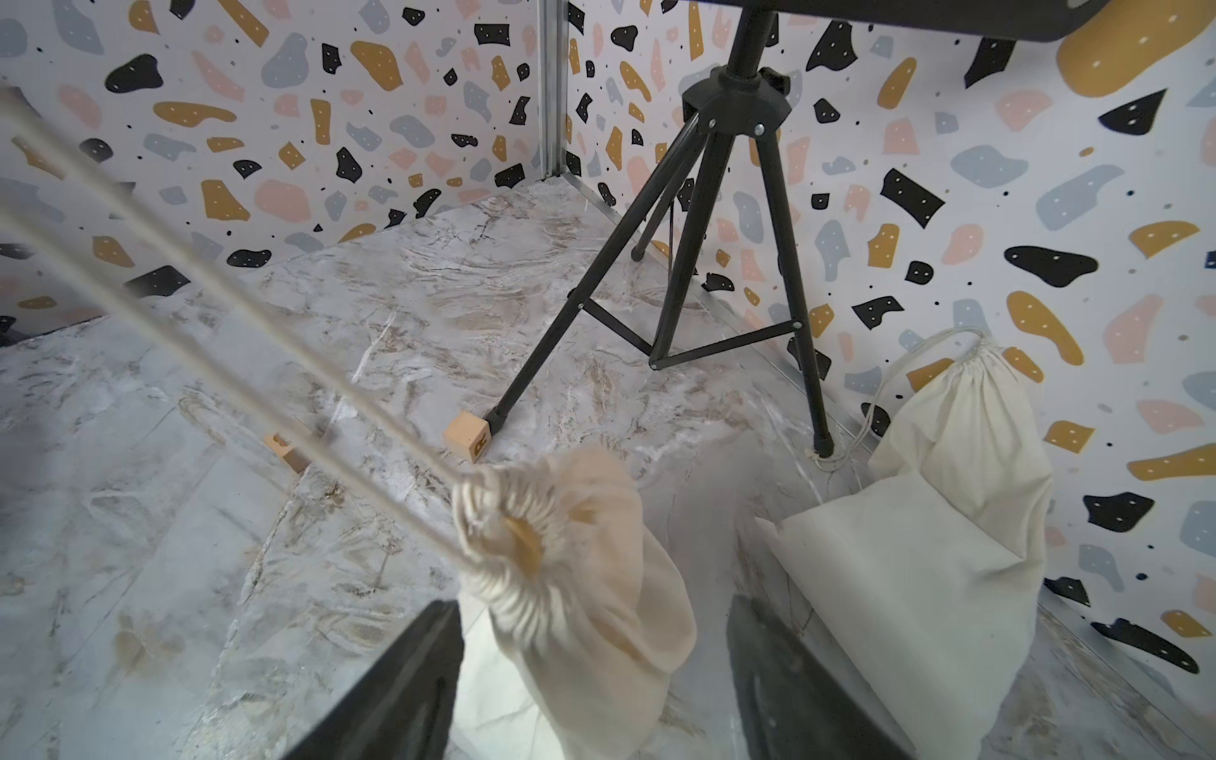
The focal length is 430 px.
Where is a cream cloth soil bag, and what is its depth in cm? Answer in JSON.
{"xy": [914, 560], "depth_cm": 28.7}
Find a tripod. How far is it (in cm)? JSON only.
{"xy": [736, 104], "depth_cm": 26.1}
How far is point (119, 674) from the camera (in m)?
0.29
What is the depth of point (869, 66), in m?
0.36
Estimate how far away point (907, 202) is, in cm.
37.5
